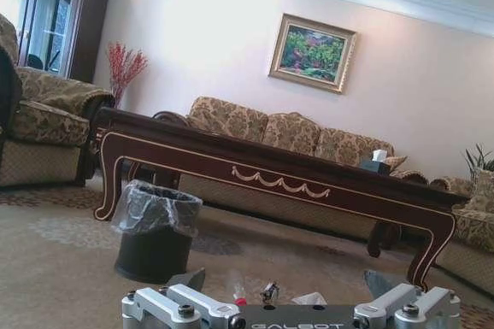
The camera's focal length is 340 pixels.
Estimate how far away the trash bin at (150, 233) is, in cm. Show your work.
Actual size ≈ 24.5 cm
Opposite edges: (112, 223), (190, 244)
Apparent size = sqrt((190 - 112)^2 + (244 - 223)^2) = 81 px
Depth = focal length * actual size / apparent size = 340 * 24.5 / 81 = 102.8 cm
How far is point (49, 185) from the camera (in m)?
1.971
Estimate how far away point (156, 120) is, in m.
1.429
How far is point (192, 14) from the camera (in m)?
3.406
